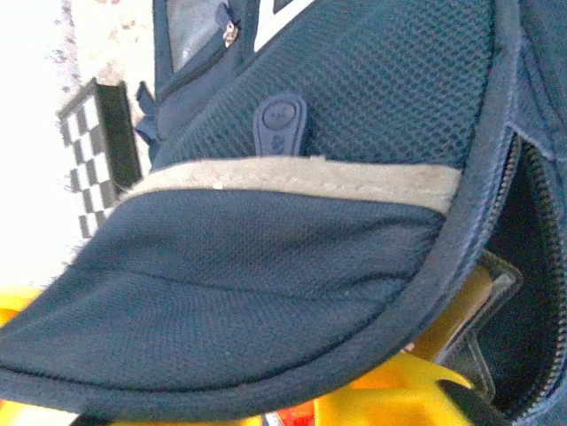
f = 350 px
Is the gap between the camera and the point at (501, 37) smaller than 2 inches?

no

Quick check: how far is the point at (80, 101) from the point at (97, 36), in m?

Best guess: 0.111 meters.

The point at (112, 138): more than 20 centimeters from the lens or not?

yes

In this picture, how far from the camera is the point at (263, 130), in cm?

Close to 7.8 centimeters.

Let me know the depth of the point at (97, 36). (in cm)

About 53.8 centimeters from the camera.

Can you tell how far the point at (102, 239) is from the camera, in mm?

I'd estimate 83 millimeters.

